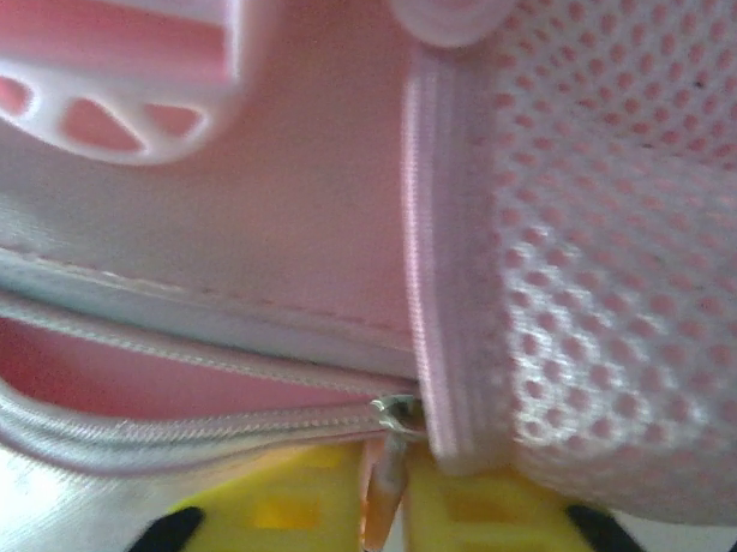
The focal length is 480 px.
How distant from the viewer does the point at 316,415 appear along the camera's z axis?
0.250 ft

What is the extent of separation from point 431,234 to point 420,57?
0.079 feet

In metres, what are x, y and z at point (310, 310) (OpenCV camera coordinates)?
(-0.009, 0.005, 0.073)

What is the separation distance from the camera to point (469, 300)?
0.06 m

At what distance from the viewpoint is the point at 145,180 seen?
0.234 ft

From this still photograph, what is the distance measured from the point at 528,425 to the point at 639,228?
1.16 inches

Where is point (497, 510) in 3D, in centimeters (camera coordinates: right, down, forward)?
(1.9, 3.4, 6.7)

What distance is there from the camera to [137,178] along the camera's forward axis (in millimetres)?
71

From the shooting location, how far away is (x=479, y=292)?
64 millimetres

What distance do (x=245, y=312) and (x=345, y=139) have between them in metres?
0.03

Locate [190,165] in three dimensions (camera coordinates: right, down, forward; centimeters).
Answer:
(-2.6, -1.6, 7.1)

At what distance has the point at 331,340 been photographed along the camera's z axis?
7.3 cm

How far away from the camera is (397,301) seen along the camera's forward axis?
0.236 feet

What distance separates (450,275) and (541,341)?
0.048 feet

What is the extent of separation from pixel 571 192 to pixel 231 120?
1.91 inches

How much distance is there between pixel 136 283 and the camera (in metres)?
0.07

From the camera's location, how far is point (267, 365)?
0.07m
